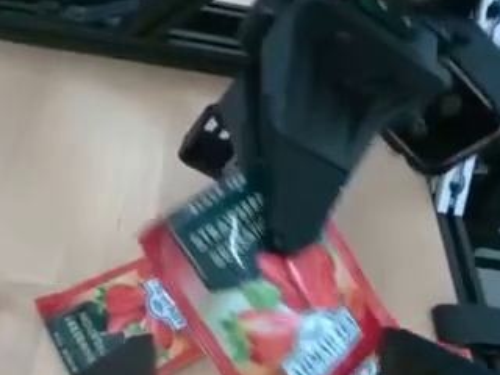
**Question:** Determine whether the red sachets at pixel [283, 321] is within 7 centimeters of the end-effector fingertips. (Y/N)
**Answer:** Y

